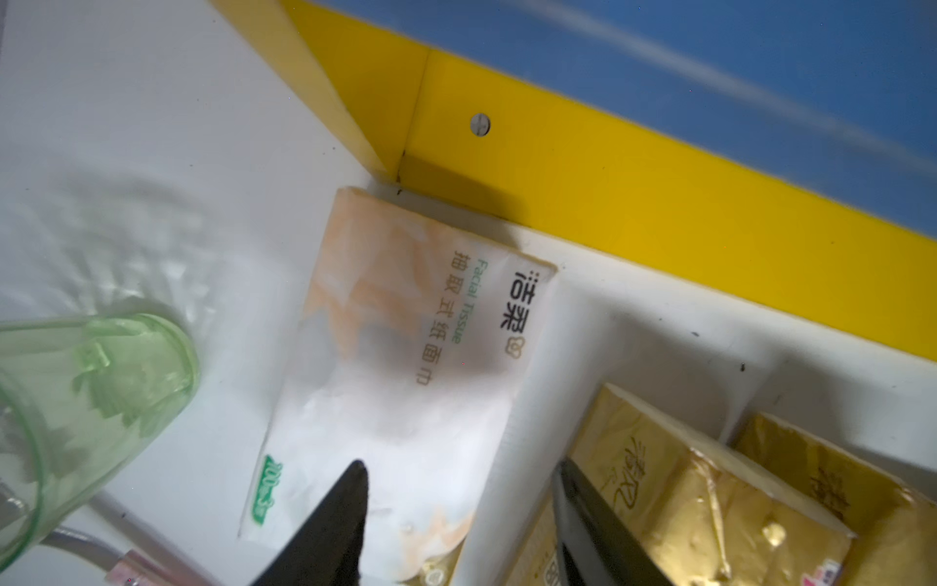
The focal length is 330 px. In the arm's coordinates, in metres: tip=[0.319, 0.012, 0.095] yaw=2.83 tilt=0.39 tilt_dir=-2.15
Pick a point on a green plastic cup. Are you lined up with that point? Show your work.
Green plastic cup: pixel (76, 406)
Going straight down, the gripper lands at: (454, 422)
Error right in the image ≈ -0.123 m
Error up in the image ≈ 0.014 m
Image right, in the arm's axes = (cos(yaw), sin(yaw)) = (cos(2.83), sin(2.83)) = (-0.952, 0.307)
Image up, in the arm's axes = (-sin(yaw), cos(yaw)) = (-0.307, -0.952)
Move = error right × image right + error up × image up = -0.123 × (-0.952, 0.307) + 0.014 × (-0.307, -0.952) = (0.113, -0.051) m
New position = tip + move = (0.319, 0.012) + (0.113, -0.051) = (0.432, -0.039) m
Distance to move = √(0.113² + (-0.051)²) = 0.124 m
Lined up (within 0.02 m)? 0.124 ≥ 0.02, so no
